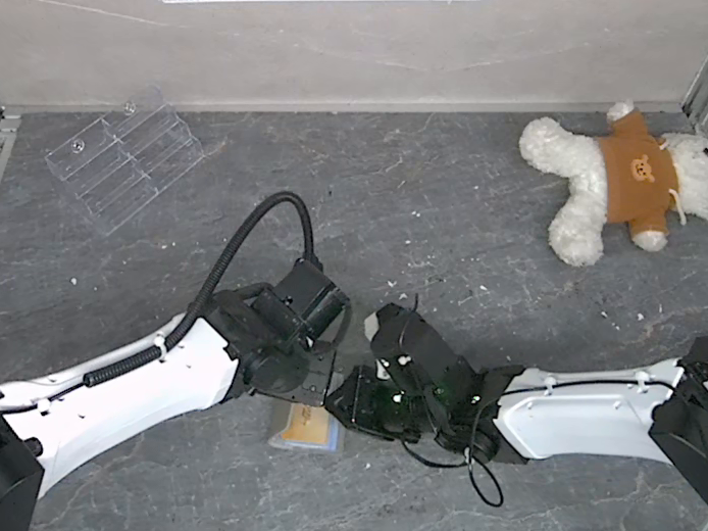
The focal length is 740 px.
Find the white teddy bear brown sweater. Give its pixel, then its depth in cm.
(633, 177), 104.3 cm
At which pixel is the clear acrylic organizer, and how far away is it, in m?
(116, 167), 1.102 m
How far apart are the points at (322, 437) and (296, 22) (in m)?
0.607
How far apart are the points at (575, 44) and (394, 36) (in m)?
0.290
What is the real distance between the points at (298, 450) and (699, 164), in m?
0.677
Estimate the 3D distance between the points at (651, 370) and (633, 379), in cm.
2.0
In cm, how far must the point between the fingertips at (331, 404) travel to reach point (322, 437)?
3.9
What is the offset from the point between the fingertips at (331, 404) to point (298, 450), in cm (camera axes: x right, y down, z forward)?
-3.9, 4.9, -1.7
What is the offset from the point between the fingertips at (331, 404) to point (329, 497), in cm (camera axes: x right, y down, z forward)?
-0.4, 9.1, -4.8
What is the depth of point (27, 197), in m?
1.122
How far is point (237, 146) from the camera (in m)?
1.189
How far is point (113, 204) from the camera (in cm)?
109.5
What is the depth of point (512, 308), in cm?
100.3
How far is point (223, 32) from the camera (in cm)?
116.5
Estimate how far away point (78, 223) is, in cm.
108.5
